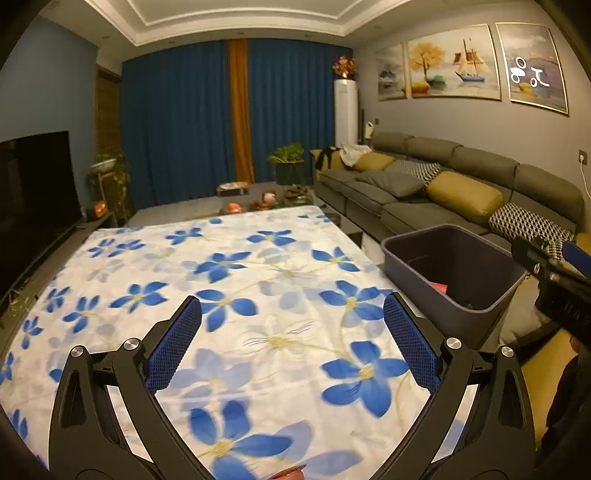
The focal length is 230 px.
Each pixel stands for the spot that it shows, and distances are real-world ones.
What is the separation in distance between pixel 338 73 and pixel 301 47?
0.718 metres

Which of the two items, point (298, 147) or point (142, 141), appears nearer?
point (298, 147)

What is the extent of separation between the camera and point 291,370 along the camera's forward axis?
21.5 centimetres

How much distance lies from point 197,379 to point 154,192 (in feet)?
11.211

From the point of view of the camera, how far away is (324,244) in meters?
0.471

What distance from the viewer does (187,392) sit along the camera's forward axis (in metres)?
0.179

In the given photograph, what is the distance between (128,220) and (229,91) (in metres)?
2.288

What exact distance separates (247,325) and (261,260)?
0.161m

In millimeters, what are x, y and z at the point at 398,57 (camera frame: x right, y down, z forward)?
(1320, -2223, 1909)

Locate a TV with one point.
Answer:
(33, 184)

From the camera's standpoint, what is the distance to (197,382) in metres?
0.193

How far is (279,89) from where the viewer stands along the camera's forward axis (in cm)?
279.1

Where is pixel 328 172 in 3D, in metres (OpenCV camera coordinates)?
(0.418, -0.735, 2.526)

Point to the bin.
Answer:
[439,286]

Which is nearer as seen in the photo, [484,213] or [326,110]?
[484,213]

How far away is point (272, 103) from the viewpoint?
9.399 feet

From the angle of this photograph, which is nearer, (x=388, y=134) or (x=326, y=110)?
(x=388, y=134)

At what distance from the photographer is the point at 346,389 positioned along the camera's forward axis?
0.188 m

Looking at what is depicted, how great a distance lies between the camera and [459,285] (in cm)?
39.7
